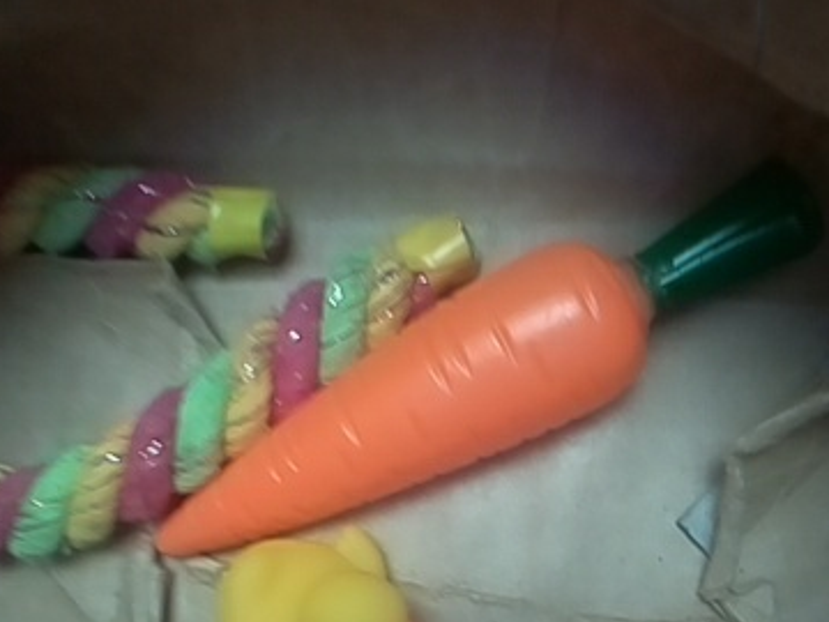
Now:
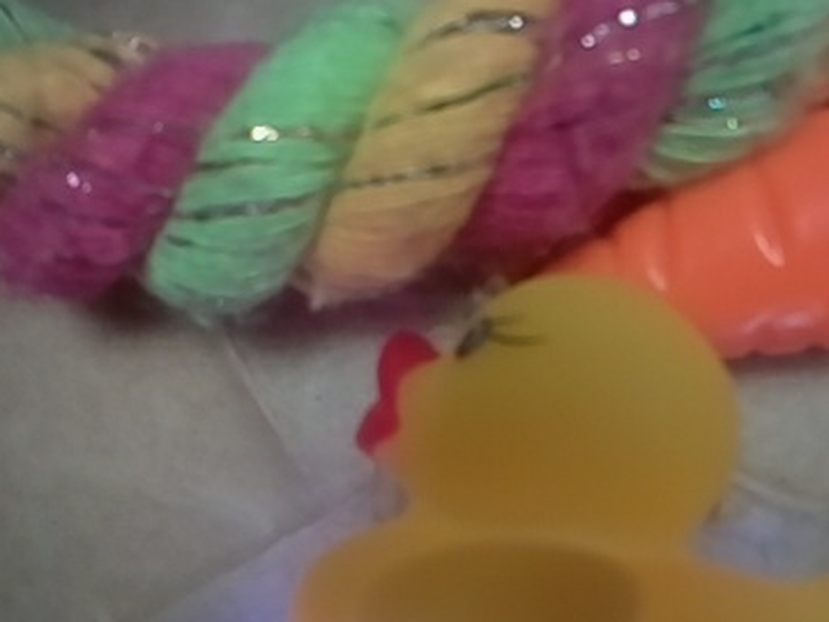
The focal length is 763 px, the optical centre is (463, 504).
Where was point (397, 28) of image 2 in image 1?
[81, 461]
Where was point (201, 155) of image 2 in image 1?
[23, 510]
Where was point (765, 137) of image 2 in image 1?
[207, 473]
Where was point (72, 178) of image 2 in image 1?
out of view
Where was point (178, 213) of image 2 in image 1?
[18, 530]
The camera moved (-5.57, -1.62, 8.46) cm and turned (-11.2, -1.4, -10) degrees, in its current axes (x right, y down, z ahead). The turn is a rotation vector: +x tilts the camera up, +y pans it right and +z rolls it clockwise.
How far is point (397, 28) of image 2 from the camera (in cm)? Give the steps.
In image 1: (81, 461)
Lens distortion: too large to triangulate
Estimated depth ~ 4.4 cm
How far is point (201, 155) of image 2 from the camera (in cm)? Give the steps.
In image 1: (23, 510)
Lens distortion: too large to triangulate
Estimated depth ~ 4.7 cm
